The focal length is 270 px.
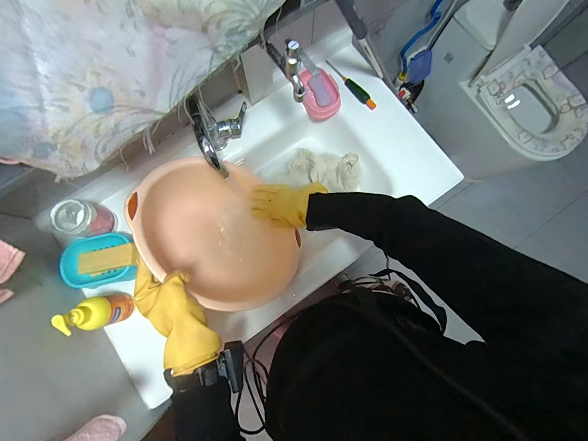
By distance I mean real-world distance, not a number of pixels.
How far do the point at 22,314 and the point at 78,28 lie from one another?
479 millimetres

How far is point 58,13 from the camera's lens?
8.80 inches

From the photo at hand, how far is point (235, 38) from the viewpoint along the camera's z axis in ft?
1.113

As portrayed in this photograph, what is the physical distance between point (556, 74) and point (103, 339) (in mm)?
1776

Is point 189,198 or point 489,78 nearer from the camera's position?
point 189,198

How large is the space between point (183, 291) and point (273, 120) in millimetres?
511

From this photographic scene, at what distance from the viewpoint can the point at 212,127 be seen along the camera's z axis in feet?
2.039

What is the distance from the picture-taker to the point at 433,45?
1147mm

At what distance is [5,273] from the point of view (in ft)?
1.288

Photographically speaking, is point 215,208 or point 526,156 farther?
point 526,156

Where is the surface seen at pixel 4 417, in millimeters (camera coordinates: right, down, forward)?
(-396, 270, 374)

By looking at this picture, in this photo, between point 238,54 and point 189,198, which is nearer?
point 238,54

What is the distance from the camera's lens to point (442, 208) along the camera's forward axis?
1625mm

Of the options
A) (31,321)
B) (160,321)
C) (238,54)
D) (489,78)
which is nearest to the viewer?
(238,54)

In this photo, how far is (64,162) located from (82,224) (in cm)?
35.7

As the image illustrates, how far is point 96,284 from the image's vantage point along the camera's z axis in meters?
0.622

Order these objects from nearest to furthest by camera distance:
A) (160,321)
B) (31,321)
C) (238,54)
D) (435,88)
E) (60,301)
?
(238,54), (160,321), (31,321), (60,301), (435,88)

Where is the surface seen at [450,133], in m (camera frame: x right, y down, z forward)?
(0.796, -0.442, 1.391)

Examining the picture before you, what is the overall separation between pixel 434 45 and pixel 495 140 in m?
0.478

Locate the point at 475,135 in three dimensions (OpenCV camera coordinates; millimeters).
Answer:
(836, -390, 1260)

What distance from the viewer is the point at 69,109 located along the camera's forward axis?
0.829 feet

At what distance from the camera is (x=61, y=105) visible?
0.246 m

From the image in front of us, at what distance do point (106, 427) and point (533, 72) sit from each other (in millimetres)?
1720
